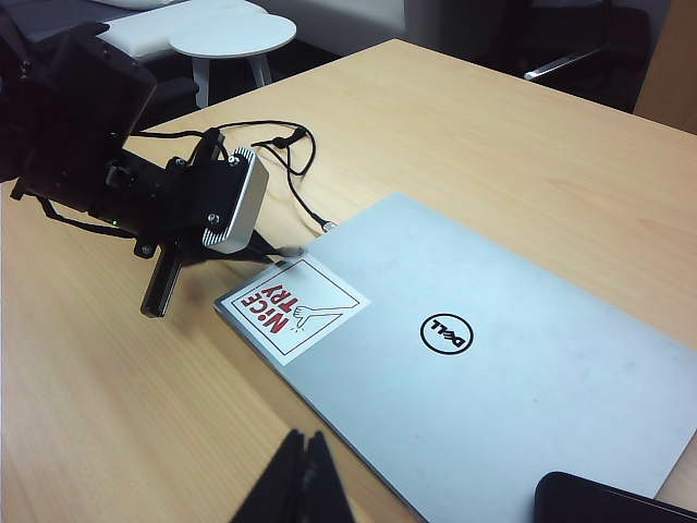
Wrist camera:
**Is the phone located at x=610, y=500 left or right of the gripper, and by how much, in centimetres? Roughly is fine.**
15 cm right.

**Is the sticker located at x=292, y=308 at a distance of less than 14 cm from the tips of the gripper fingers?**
No.

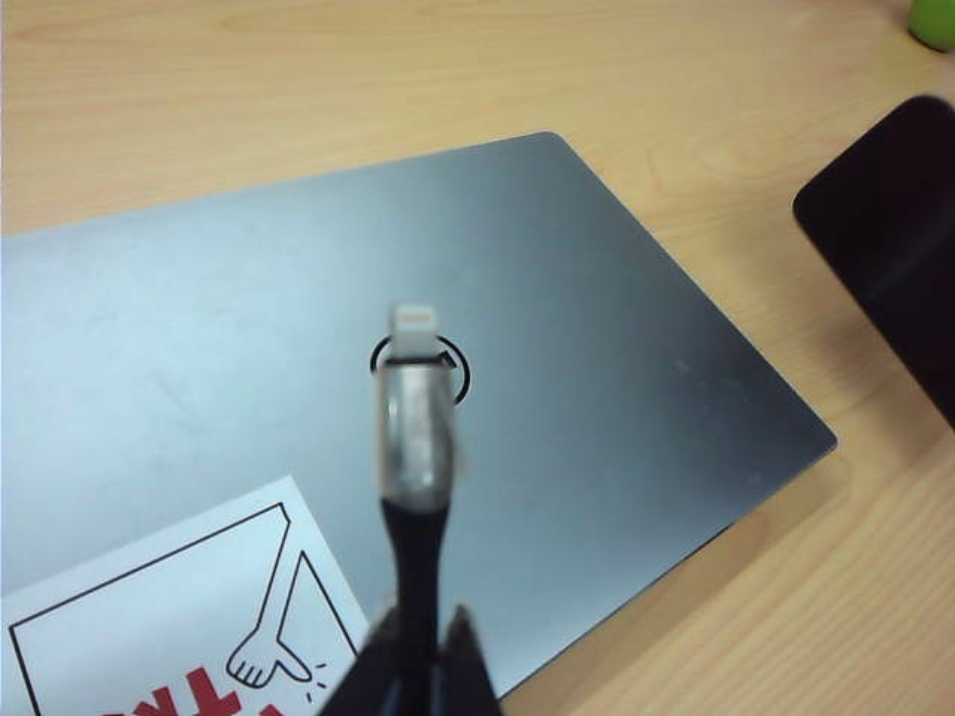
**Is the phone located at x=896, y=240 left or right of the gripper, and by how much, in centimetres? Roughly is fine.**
20 cm right.

